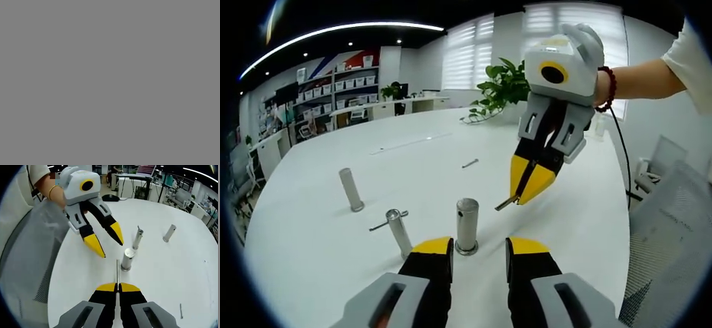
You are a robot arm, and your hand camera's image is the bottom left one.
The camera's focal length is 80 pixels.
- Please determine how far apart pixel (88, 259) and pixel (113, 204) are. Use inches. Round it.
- I'd say 13 inches.
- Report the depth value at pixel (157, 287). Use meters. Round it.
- Approximately 0.15 meters.
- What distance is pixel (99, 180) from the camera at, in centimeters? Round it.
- Around 11 centimeters.
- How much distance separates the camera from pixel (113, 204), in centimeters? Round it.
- Somewhere near 39 centimeters.
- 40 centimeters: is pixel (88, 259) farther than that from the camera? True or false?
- False
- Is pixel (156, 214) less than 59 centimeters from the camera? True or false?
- True
